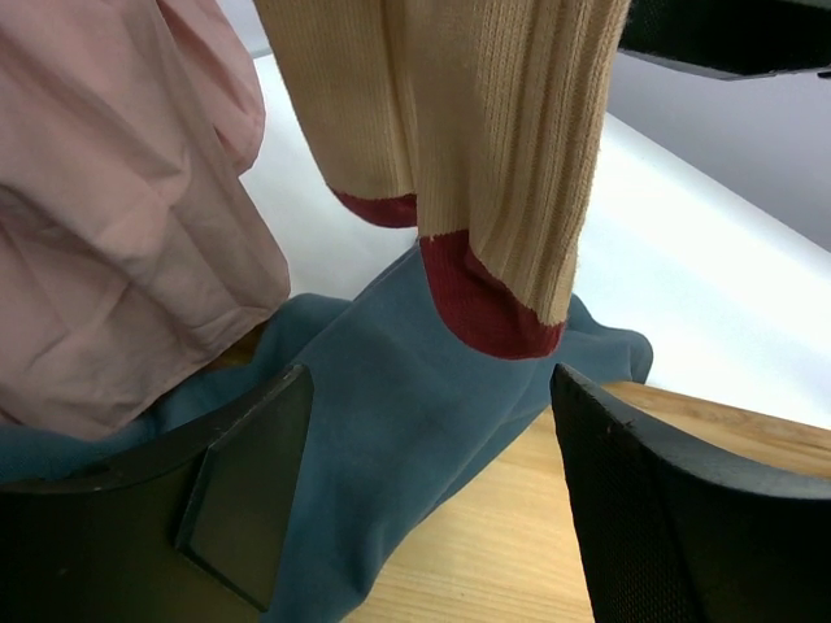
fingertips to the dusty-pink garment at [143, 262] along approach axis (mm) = 18
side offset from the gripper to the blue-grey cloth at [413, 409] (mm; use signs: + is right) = -5
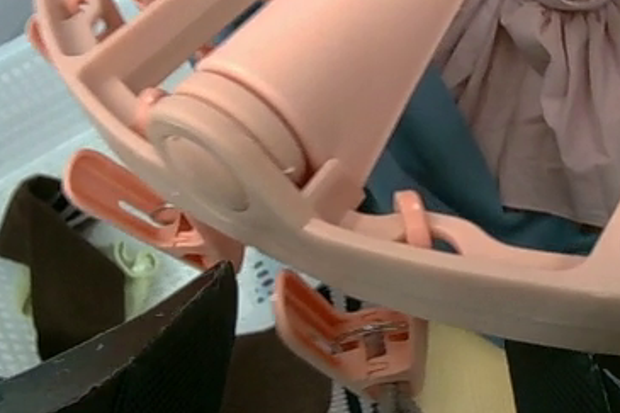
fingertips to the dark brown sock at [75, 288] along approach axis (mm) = 194
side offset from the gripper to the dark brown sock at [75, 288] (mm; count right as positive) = -239
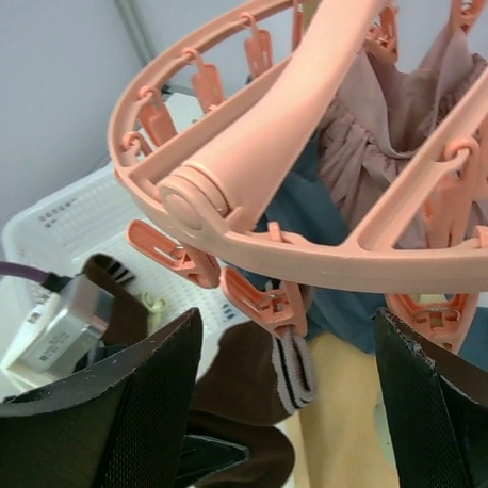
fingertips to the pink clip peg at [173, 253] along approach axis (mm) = 48
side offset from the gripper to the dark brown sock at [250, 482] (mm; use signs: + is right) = -33
